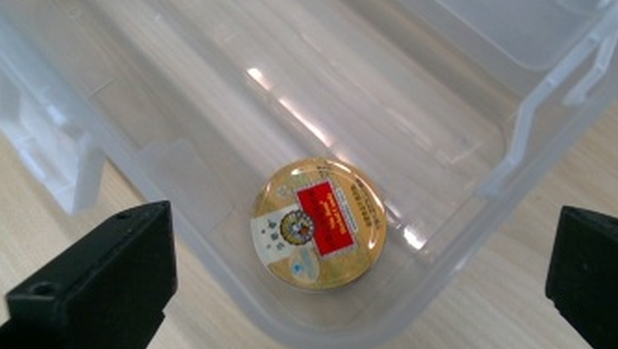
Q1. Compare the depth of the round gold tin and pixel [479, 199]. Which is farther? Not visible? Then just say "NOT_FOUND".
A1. pixel [479, 199]

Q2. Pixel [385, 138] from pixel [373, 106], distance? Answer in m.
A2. about 0.023m

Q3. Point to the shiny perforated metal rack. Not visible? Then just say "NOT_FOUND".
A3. NOT_FOUND

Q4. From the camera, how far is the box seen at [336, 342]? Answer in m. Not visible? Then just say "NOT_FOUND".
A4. about 0.211m

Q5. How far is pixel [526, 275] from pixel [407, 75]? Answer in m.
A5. about 0.145m

